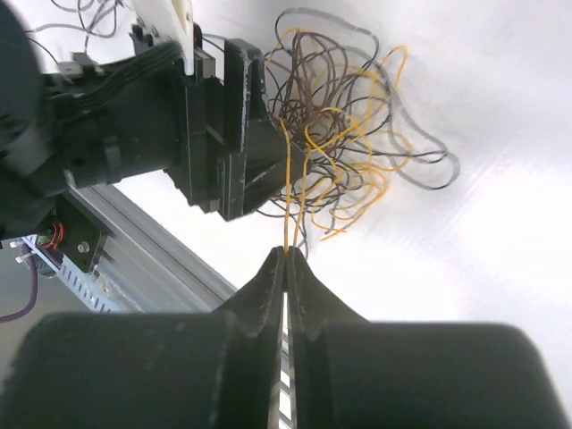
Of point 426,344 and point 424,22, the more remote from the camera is point 424,22.
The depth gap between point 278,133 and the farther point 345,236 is 3 inches.
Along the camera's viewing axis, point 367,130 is 11 inches out.
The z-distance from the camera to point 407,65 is 10 inches.
